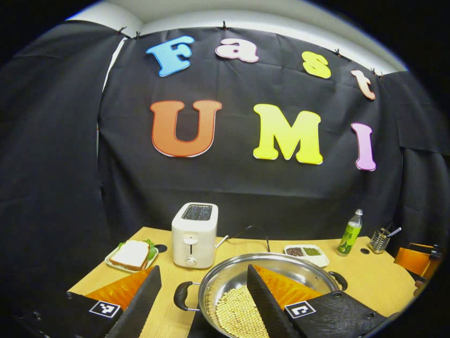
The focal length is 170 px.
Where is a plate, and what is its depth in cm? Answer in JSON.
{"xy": [115, 262], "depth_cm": 35.6}
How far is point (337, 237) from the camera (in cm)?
69.4
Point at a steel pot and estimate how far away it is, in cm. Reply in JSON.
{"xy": [223, 278], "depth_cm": 28.4}
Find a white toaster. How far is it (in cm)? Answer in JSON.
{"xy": [194, 234], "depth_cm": 39.3}
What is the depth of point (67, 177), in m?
0.492
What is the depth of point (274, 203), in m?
0.675
